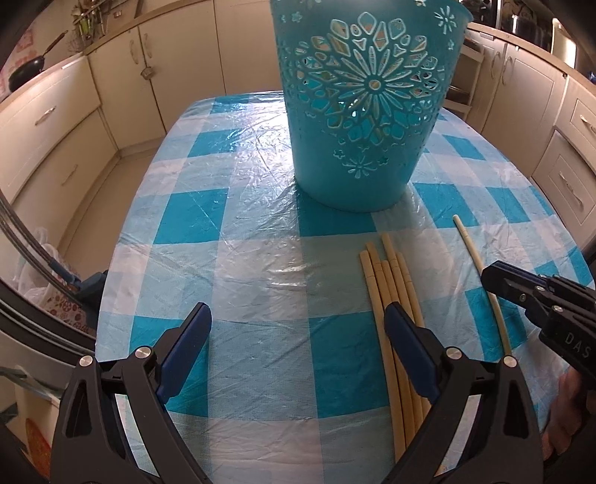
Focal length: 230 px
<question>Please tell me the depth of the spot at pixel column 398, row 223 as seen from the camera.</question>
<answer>16.3 centimetres</answer>
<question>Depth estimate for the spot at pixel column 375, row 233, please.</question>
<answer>15.7 centimetres</answer>
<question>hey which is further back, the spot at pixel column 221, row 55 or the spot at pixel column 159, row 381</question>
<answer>the spot at pixel column 221, row 55</answer>
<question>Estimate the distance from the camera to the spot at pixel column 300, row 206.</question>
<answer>17.3 centimetres</answer>
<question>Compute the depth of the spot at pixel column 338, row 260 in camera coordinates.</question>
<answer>14.5 centimetres</answer>
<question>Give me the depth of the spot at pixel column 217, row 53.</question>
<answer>69.4 centimetres</answer>
